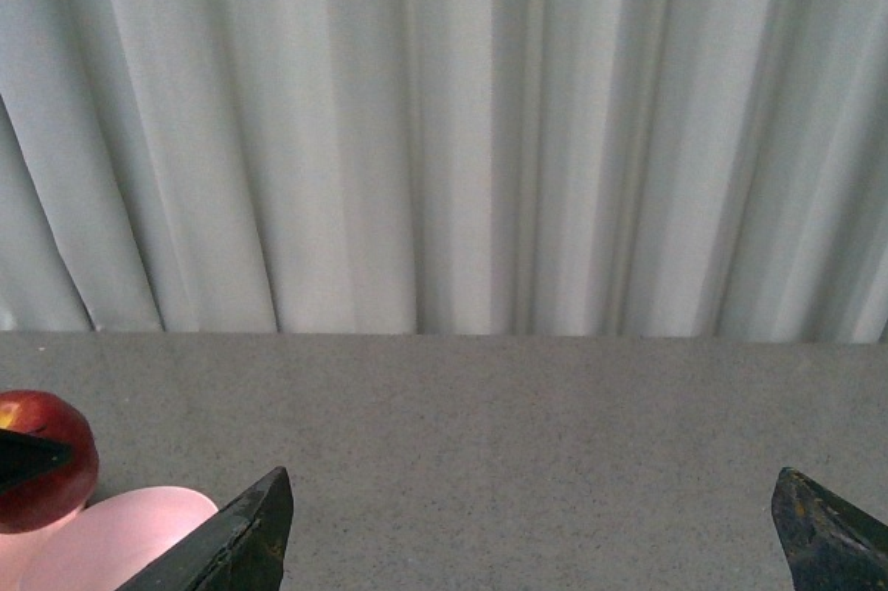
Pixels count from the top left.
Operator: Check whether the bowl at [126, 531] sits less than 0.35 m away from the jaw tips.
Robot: nope
